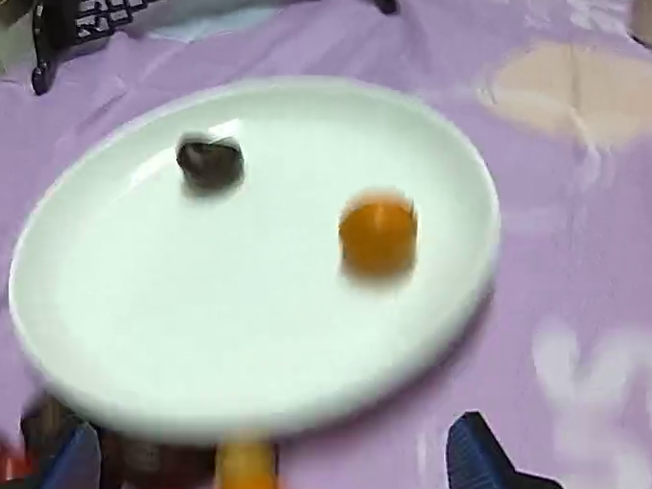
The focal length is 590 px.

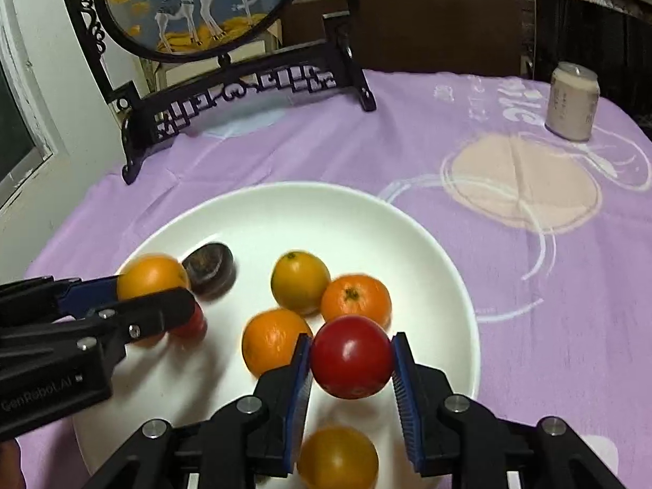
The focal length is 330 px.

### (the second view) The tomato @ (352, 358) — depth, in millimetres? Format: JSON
{"answer_mm": 102}

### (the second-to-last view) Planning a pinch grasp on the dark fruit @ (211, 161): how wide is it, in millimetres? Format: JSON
{"answer_mm": 40}

